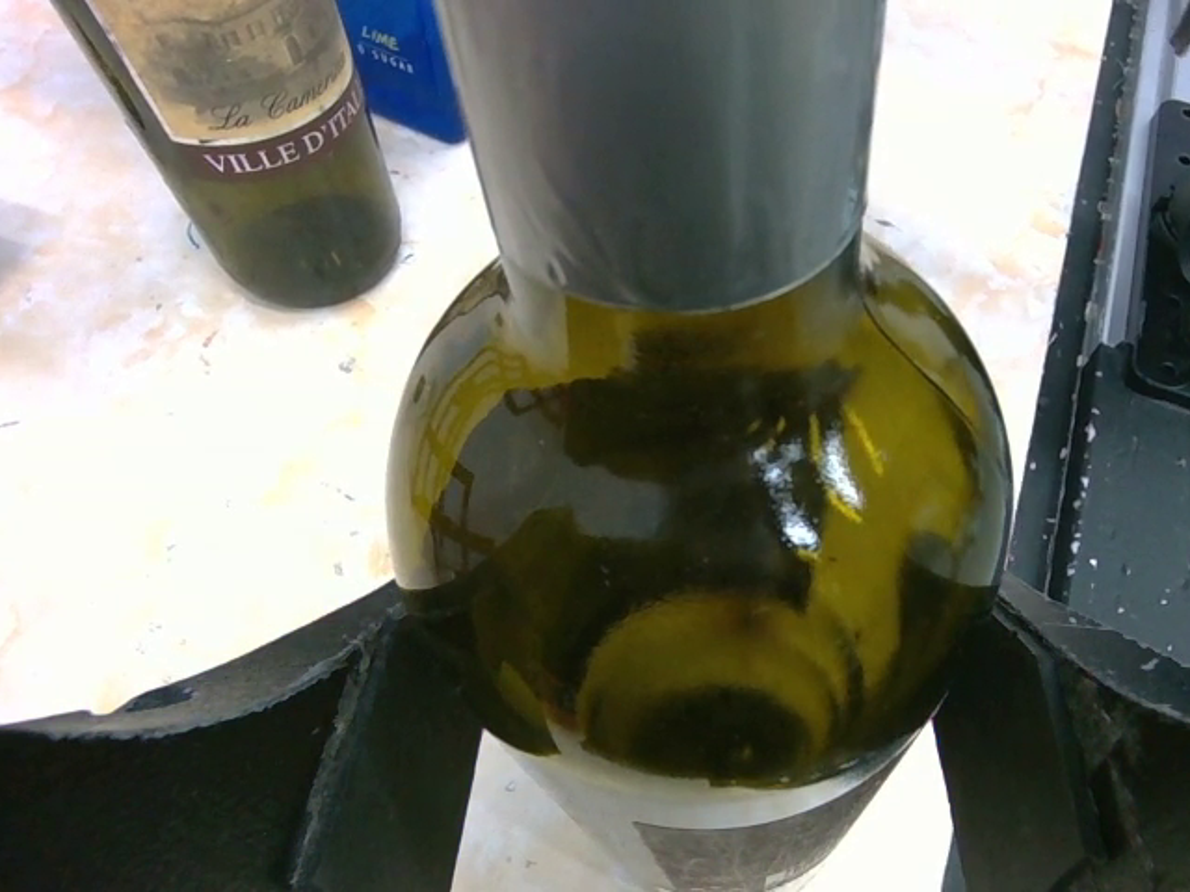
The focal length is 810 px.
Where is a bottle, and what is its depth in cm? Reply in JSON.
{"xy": [227, 73], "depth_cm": 23.2}
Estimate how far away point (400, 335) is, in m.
0.325
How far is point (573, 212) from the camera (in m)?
0.065
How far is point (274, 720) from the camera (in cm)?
6.8
